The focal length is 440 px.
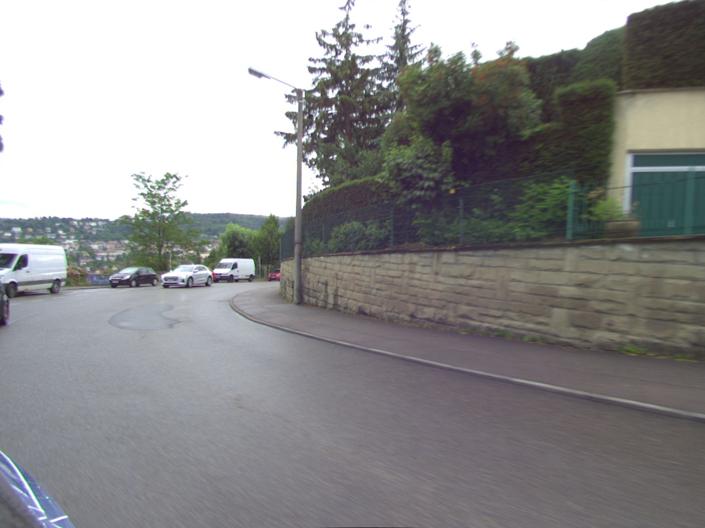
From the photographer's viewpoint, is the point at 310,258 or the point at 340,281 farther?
the point at 310,258

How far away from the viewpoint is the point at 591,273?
7314mm

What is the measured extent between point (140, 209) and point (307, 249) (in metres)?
33.6

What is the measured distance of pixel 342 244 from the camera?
47.8ft

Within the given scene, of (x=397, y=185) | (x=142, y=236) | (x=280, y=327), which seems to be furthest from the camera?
(x=142, y=236)

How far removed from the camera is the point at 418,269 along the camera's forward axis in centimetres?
1063

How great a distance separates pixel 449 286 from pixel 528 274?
1.96 metres

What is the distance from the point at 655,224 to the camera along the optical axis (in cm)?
785

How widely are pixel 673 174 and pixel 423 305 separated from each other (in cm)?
556

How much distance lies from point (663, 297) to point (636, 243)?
35.4 inches

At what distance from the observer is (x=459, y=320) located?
9.54 meters

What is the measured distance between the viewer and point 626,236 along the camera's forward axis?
6.95 metres

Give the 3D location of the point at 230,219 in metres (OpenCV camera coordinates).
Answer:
(-16.30, -5.72, 59.46)

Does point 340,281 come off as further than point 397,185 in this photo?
Yes

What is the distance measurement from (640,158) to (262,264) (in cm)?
6245

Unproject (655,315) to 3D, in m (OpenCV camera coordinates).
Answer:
(4.70, 0.78, 6.62)

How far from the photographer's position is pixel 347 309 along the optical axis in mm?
13441

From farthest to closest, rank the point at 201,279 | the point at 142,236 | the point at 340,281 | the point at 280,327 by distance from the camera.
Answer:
the point at 142,236 → the point at 201,279 → the point at 340,281 → the point at 280,327

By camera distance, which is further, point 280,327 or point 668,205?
point 280,327

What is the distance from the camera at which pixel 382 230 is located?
12.6 m

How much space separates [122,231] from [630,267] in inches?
1850

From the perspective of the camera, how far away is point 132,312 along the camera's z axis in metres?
13.9

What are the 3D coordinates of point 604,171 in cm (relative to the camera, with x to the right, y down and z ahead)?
(468, -168, 796)
